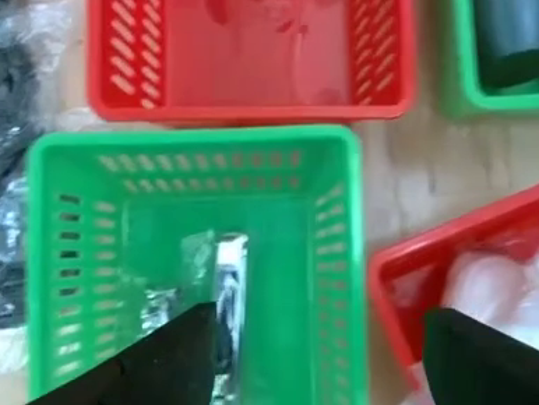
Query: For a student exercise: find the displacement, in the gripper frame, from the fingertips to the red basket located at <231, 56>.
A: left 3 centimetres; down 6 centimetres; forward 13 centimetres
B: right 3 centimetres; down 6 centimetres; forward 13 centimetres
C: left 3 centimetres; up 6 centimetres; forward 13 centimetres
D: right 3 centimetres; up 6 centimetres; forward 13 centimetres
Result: C
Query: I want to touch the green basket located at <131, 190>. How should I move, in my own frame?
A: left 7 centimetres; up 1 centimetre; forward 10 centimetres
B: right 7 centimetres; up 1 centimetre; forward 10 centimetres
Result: A
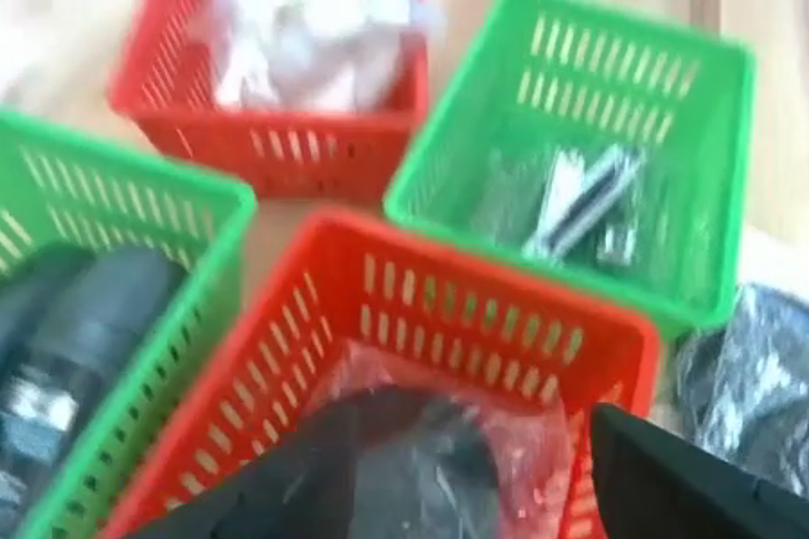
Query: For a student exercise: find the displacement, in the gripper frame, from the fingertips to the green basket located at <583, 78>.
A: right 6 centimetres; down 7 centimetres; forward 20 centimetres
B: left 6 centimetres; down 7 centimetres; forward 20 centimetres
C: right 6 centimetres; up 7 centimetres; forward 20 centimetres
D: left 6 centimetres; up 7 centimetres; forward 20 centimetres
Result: C
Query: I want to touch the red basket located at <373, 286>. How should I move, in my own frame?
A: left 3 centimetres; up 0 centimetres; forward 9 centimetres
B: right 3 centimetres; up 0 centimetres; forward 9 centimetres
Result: A
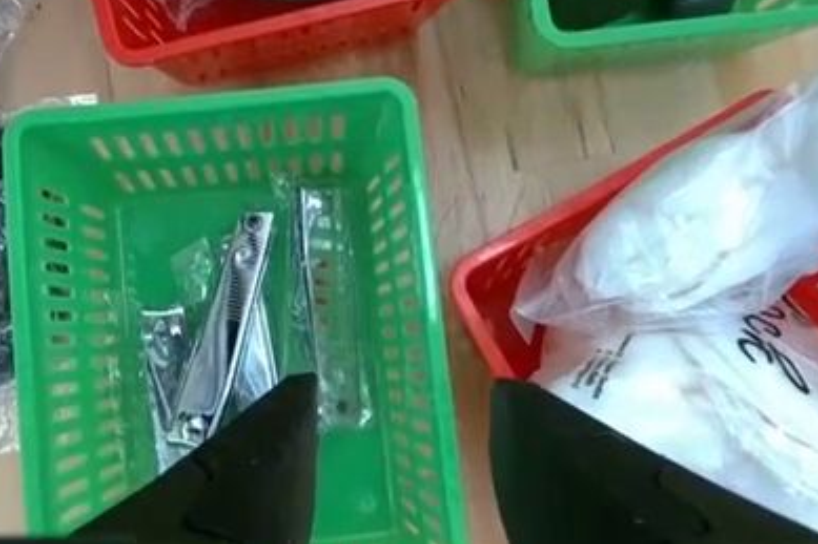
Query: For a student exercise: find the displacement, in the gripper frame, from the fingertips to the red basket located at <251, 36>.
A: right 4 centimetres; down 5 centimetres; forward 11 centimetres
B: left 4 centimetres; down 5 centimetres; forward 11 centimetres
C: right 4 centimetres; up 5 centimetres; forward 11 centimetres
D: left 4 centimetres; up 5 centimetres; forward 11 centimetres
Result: D
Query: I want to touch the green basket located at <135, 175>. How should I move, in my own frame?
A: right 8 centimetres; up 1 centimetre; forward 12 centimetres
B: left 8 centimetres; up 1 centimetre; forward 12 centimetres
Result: B
